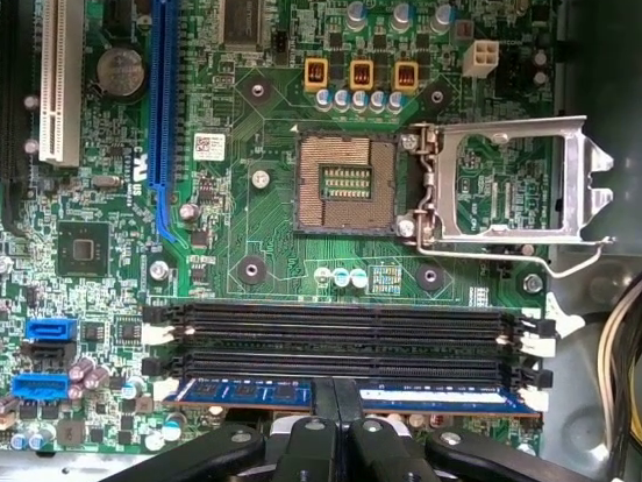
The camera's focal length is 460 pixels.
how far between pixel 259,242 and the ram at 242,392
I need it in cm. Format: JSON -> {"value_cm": 6.1}
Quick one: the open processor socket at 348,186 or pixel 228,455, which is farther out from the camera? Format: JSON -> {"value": "open processor socket at 348,186"}
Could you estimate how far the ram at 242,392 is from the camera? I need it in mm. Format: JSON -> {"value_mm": 175}
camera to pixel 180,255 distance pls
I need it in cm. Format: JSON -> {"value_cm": 19.2}
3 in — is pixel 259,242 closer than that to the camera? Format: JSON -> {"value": false}
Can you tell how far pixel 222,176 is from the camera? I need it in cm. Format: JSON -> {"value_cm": 19.3}
